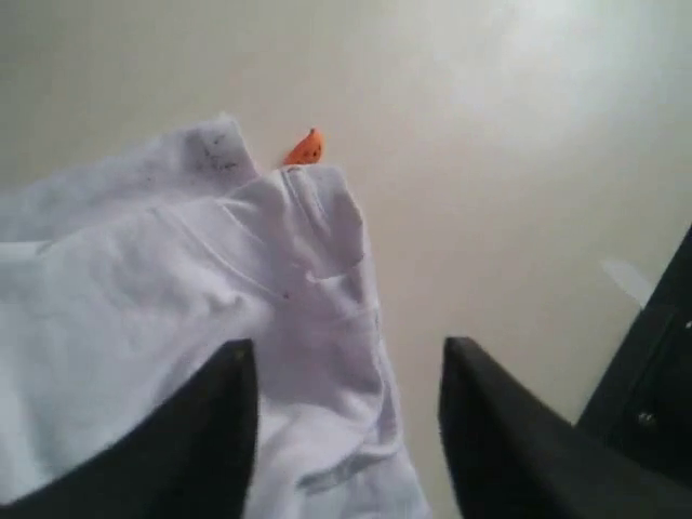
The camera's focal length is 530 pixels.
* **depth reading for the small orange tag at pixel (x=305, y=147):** 292 mm
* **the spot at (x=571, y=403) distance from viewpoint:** 317 mm
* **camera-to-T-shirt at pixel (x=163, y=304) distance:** 236 mm
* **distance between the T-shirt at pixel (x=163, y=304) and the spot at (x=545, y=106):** 275 mm
